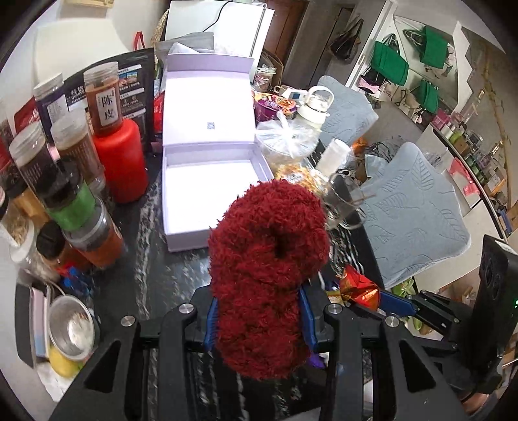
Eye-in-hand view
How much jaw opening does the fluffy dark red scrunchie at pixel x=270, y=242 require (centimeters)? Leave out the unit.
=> 4.7
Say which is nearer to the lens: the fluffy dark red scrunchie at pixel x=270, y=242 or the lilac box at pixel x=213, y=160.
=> fluffy dark red scrunchie
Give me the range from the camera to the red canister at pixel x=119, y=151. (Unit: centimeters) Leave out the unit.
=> 25.3
